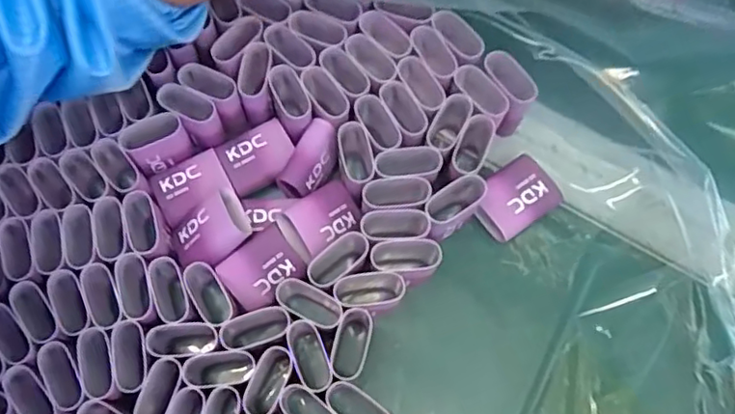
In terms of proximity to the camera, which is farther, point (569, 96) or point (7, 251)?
point (569, 96)

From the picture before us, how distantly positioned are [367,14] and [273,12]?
0.05 meters

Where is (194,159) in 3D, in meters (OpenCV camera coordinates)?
(-0.101, -0.027, 0.347)

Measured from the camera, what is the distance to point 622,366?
0.32 m

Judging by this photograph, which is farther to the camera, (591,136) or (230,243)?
(591,136)

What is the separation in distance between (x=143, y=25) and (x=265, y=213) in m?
0.11

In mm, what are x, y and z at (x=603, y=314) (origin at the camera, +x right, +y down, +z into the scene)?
(119, 55, 320)

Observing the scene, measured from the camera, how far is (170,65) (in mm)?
334

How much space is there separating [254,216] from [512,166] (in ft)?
0.48

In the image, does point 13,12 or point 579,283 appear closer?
point 13,12

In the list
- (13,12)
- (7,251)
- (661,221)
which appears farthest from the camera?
(661,221)

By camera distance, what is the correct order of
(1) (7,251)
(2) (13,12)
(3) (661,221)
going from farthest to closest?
(3) (661,221), (1) (7,251), (2) (13,12)

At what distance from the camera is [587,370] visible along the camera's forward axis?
1.021ft

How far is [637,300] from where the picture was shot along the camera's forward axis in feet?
1.07

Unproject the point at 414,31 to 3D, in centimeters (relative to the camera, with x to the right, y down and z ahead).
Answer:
(2.5, -9.8, 34.9)

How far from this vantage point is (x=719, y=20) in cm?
30.8

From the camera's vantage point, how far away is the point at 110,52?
0.27 meters

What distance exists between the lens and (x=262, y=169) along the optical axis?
1.139ft

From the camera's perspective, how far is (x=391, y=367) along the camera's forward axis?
12.75 inches

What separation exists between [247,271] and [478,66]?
6.59 inches

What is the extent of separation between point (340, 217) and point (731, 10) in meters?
0.21

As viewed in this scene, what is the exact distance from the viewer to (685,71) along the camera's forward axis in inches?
13.16

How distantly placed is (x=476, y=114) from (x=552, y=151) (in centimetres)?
6.5
